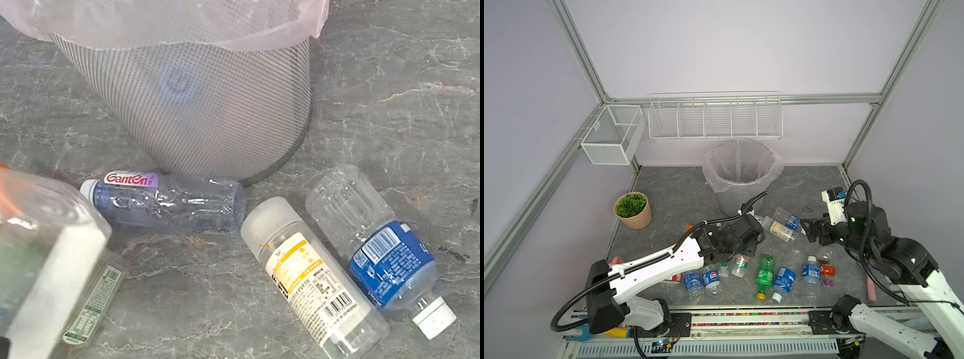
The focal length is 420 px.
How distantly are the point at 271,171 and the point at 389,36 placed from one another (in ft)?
0.792

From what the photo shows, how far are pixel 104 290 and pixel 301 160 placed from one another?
24.8 cm

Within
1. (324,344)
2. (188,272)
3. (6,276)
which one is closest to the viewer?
(6,276)

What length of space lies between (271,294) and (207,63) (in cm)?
22.1

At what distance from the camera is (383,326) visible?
340mm

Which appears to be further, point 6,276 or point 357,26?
point 357,26

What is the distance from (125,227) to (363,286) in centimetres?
27.4

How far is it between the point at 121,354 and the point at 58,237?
0.245 m

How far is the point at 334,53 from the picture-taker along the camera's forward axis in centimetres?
54.9

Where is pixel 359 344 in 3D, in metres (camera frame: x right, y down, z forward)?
(0.096, 0.123, 0.326)

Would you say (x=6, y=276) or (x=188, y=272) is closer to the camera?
(x=6, y=276)

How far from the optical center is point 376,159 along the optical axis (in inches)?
18.17

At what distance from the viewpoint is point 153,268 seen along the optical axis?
46.0cm

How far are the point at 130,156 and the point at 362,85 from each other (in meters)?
0.303

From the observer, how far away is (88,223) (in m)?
0.228

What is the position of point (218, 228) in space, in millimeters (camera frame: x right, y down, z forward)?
(-20, 49, 443)

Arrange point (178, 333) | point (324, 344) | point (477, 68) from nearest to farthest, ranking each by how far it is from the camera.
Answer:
point (324, 344) → point (178, 333) → point (477, 68)

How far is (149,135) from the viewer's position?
0.410 metres

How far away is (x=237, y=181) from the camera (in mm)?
470

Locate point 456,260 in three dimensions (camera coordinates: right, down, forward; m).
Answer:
(0.212, 0.074, 0.391)

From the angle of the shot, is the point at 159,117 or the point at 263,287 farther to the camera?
the point at 263,287

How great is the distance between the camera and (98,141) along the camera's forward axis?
1.857 ft

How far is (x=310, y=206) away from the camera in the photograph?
399 millimetres
